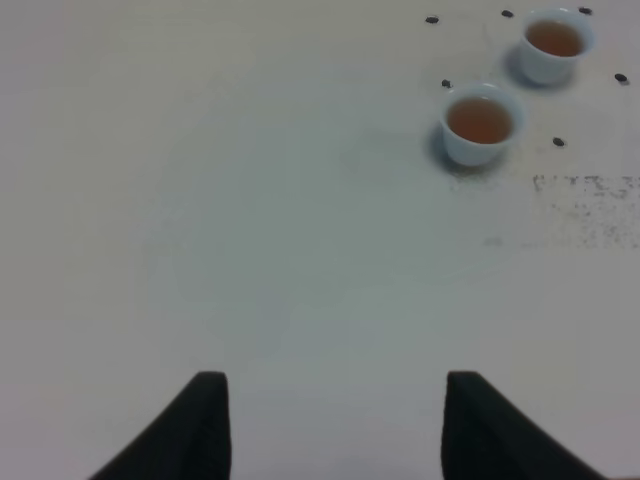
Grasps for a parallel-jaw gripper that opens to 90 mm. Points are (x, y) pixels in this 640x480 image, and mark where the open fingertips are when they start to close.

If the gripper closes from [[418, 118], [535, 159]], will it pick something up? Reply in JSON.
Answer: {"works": true}

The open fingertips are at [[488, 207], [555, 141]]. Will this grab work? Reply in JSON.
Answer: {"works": false, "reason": "slips"}

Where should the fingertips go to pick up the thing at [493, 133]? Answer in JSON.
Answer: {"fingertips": [[417, 129], [530, 161]]}

